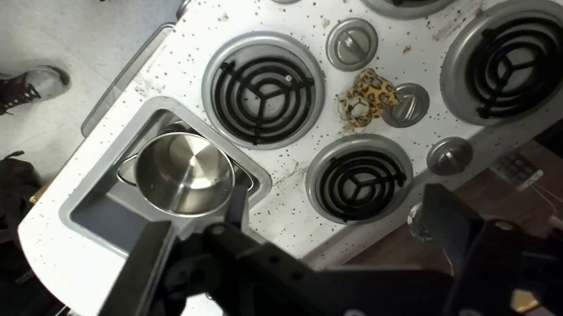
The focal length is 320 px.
The spot at pixel (378, 190) lies at roughly 41.2 centimeters from the camera.
Looking at the spot at pixel (71, 74) and the spot at pixel (462, 93), what sits nearer the lens is the spot at pixel (462, 93).
The spot at pixel (27, 74) is at a depth of 84.0 centimeters.
The range from the camera to the spot at pixel (518, 156) is 38.8 centimeters.
